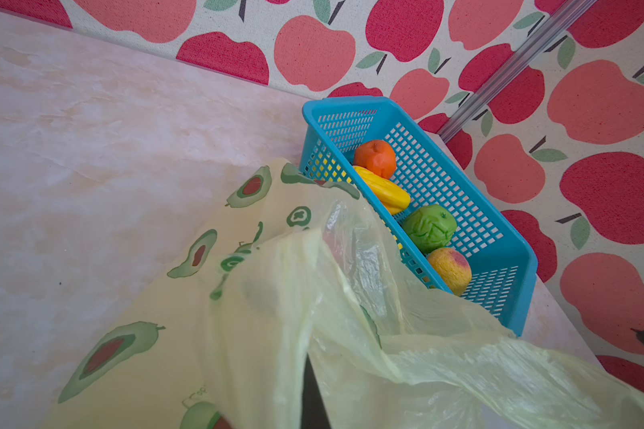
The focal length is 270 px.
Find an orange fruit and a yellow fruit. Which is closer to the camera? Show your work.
Orange fruit: at (374, 153), depth ≈ 42.5 cm
Yellow fruit: at (447, 260), depth ≈ 36.7 cm
Compare the depths: 36.7 < 42.5
Answer: yellow fruit
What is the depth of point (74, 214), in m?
0.261
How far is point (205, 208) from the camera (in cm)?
32.8
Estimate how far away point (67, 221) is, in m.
0.255
